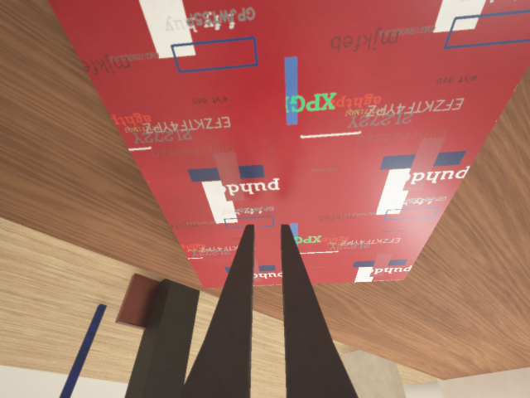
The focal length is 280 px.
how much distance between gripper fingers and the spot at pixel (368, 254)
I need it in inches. 3.2 inches
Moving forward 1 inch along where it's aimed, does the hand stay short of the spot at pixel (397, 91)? Nope
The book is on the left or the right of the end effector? Right
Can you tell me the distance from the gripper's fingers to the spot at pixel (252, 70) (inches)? 3.0 inches
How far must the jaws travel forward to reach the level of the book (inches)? 0.5 inches
